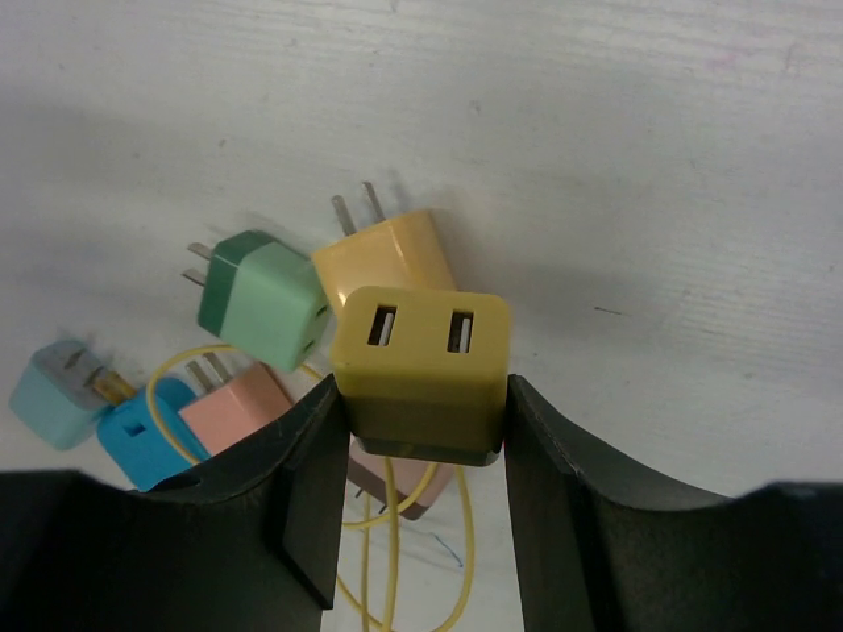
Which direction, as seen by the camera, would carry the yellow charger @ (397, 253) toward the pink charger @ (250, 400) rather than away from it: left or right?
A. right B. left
B. left

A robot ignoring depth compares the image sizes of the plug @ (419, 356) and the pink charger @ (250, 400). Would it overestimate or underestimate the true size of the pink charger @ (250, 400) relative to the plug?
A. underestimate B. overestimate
A. underestimate

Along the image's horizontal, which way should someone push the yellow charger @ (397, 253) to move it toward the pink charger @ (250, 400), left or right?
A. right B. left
B. left

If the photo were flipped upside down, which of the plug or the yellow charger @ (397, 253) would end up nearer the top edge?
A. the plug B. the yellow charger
A. the plug

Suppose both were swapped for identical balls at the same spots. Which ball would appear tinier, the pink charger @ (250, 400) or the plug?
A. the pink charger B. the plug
A. the pink charger

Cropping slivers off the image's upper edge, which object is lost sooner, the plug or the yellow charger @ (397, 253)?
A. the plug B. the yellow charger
B. the yellow charger

